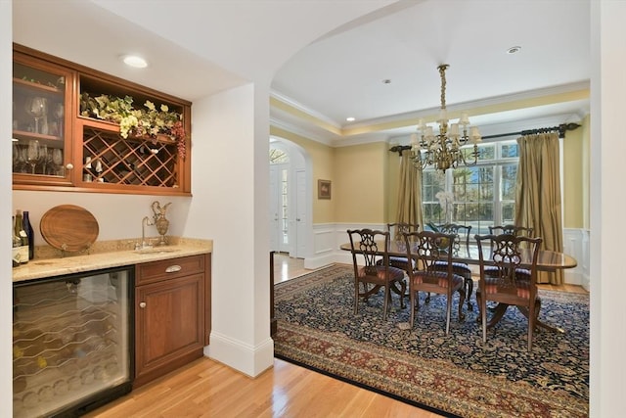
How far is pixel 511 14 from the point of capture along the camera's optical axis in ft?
8.09

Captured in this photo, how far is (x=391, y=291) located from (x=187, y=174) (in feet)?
9.81

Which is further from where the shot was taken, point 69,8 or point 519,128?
point 519,128

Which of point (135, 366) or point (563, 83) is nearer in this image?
point (135, 366)

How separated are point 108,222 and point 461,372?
300cm

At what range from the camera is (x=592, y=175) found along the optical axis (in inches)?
41.2

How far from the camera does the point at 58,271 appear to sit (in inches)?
64.6

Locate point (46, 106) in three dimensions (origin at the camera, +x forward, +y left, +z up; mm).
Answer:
(1874, 1687, 650)

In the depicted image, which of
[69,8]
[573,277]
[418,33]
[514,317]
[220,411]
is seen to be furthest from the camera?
[573,277]

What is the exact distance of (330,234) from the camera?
6.37 metres

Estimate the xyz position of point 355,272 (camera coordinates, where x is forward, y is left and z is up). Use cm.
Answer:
(346, -50, -74)

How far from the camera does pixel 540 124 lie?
476 cm

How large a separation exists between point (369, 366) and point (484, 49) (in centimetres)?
324

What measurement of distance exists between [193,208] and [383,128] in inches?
160

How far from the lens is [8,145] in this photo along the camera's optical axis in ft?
4.11

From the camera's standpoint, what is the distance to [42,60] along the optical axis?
183 centimetres

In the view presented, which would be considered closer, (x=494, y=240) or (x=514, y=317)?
(x=494, y=240)

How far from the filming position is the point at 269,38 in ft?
6.57

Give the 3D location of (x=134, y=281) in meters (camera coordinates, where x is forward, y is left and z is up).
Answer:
(2.00, 1.21, -0.49)

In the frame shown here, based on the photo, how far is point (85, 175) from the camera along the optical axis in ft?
6.89

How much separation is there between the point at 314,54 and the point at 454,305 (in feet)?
11.1

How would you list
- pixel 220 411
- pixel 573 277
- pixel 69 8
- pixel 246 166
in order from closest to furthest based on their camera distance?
pixel 69 8 < pixel 220 411 < pixel 246 166 < pixel 573 277

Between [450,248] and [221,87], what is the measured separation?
2455mm
